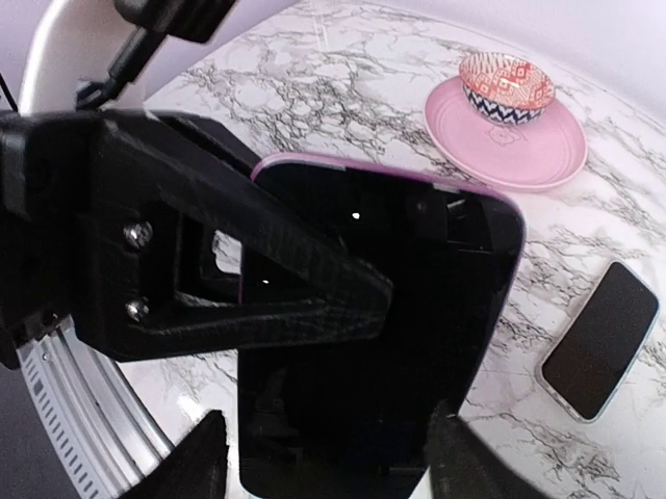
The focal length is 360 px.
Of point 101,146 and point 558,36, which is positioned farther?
point 558,36

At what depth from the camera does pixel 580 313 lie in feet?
0.83

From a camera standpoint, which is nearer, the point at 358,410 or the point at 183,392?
the point at 358,410

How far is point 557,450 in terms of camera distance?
21.1 centimetres

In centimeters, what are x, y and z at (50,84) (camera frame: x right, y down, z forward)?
(-7.7, -4.6, 7.3)

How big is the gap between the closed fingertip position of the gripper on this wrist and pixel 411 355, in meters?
0.03

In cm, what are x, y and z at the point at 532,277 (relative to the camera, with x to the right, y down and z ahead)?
(18.9, 2.7, 28.8)

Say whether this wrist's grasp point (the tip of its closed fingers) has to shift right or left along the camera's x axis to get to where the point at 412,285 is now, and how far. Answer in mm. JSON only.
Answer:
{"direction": "right", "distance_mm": 22}

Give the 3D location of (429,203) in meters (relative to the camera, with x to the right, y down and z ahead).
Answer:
(0.026, -0.011, 0.085)

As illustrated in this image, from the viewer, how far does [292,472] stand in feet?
0.40

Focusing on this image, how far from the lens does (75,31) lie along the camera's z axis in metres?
0.07

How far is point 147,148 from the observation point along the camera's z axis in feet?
0.23

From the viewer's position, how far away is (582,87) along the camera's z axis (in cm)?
40.9

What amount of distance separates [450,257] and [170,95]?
0.59 meters

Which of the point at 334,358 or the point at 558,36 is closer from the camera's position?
the point at 334,358

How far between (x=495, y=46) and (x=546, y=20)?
0.10 meters

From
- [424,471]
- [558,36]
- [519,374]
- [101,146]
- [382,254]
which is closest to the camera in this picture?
[101,146]

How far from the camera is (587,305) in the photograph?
0.832 feet

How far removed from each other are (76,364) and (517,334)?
1.437ft

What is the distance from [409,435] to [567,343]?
216 mm

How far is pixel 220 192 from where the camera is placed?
0.07m

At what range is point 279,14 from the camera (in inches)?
25.12

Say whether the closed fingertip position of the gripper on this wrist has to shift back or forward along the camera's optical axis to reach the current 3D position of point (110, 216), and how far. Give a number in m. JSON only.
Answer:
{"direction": "back", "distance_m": 0.020}

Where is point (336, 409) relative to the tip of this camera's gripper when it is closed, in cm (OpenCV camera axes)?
(0.3, 0.1, 1.6)

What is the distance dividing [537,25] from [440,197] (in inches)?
23.11

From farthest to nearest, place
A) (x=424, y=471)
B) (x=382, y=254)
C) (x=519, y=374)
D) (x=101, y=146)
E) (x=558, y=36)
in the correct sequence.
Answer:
(x=558, y=36)
(x=519, y=374)
(x=424, y=471)
(x=382, y=254)
(x=101, y=146)

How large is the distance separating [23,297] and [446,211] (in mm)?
110
